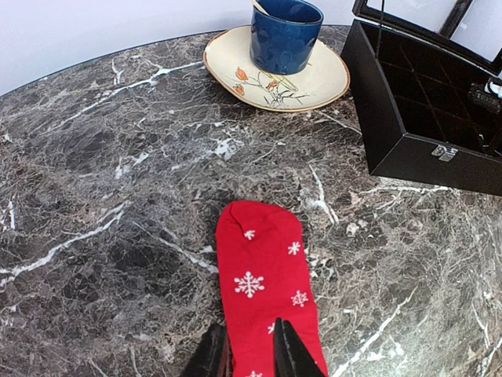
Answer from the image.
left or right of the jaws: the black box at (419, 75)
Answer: Right.
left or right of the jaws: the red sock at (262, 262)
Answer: Right.
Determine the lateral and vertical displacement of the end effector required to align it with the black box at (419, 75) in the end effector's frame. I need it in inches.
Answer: Right by 10.2 inches, then up by 4.4 inches.
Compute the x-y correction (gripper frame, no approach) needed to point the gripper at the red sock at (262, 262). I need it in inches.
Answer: Right by 0.5 inches, then down by 2.5 inches.
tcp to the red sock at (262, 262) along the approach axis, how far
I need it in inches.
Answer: Approx. 4.7 inches.
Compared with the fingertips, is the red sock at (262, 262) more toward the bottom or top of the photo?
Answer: Top.
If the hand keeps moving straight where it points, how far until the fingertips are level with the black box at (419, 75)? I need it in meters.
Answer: Approx. 0.299 meters.
